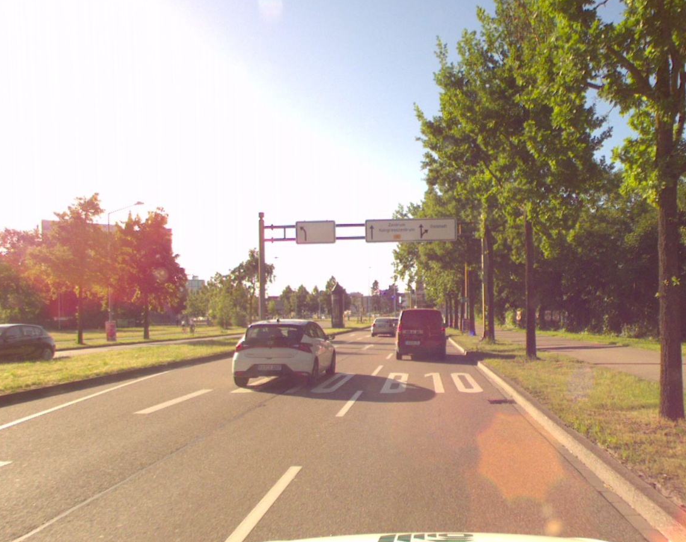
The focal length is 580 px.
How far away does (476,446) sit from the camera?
20.8 ft

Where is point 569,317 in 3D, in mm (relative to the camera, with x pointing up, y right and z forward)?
(-3402, 17157, 41886)

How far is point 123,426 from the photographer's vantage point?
8326 mm

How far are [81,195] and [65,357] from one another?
24900 millimetres

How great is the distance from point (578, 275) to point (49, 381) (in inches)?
1212

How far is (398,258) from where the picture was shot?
55513 millimetres

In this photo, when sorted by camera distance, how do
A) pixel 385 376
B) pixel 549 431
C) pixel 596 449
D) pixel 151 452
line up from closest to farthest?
pixel 596 449, pixel 151 452, pixel 549 431, pixel 385 376

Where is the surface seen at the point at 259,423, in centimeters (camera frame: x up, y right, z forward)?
(-209, -111, 815)

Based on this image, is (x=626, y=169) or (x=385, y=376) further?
(x=385, y=376)

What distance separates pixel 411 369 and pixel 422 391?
4.39m

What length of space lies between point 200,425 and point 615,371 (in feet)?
29.5

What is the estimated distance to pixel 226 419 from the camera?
28.0 ft

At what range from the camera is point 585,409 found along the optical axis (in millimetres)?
7574

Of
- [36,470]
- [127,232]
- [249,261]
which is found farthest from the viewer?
[249,261]

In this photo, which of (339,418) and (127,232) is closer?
(339,418)

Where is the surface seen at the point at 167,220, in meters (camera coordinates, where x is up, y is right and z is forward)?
(3.98, -14.00, 50.67)

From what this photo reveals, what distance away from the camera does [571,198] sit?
51.7 ft

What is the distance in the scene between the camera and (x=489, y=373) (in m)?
14.3

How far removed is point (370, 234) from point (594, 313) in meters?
17.4

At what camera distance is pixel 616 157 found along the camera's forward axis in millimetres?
8168

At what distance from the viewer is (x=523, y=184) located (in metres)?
15.2

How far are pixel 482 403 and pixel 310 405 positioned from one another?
9.38 feet

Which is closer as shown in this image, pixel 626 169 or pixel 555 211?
pixel 626 169
